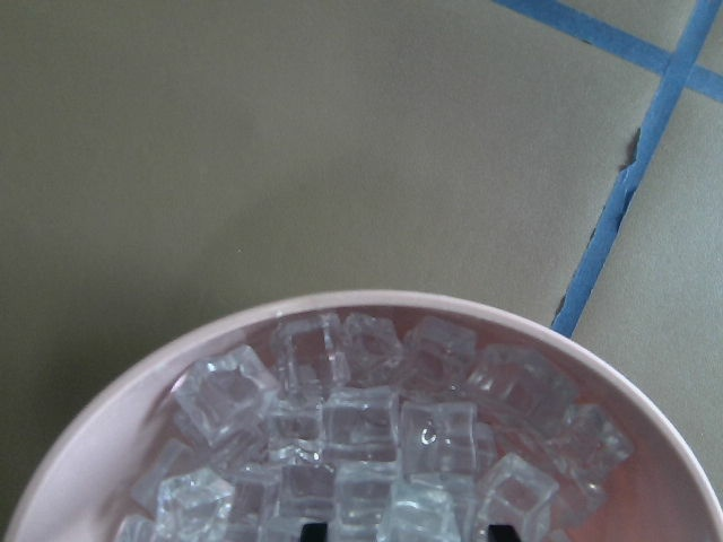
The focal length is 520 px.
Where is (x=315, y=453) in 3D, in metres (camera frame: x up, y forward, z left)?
(-0.061, 0.174, 0.016)

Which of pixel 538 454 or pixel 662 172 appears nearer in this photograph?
pixel 538 454

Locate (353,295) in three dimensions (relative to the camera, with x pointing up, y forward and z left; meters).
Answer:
(-0.006, 0.127, 0.002)

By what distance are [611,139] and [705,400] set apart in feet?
0.41

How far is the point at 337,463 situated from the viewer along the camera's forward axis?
174mm

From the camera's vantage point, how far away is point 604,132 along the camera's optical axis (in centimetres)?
22.1

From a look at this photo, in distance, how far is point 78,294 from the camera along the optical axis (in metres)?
0.23

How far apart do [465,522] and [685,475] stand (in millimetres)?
68

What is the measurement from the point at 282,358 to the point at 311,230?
0.07 metres

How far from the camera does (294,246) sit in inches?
8.84

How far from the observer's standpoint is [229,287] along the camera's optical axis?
0.742 feet

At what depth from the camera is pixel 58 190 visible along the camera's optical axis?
0.723ft

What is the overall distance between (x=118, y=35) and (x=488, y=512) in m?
0.23

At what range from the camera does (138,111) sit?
0.22 metres

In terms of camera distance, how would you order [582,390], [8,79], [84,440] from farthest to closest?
[8,79] → [582,390] → [84,440]

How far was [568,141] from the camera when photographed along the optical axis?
22.1 cm

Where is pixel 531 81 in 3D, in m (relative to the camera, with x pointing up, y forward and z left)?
(0.078, 0.218, -0.070)

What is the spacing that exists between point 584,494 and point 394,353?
82mm

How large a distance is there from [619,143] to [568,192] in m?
0.03

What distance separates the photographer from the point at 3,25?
213mm

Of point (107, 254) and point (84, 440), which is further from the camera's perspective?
point (107, 254)

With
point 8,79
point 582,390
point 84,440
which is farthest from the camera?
point 8,79

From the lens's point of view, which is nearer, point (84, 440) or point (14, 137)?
point (84, 440)
